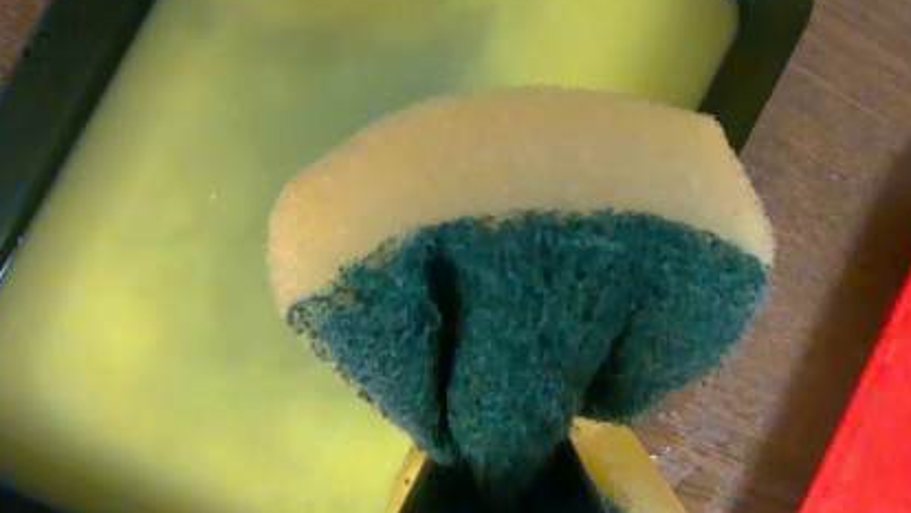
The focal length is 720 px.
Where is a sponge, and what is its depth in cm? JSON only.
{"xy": [520, 243], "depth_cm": 6.3}
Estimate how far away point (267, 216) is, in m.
0.23
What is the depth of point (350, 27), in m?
0.23
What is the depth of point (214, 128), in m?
0.23
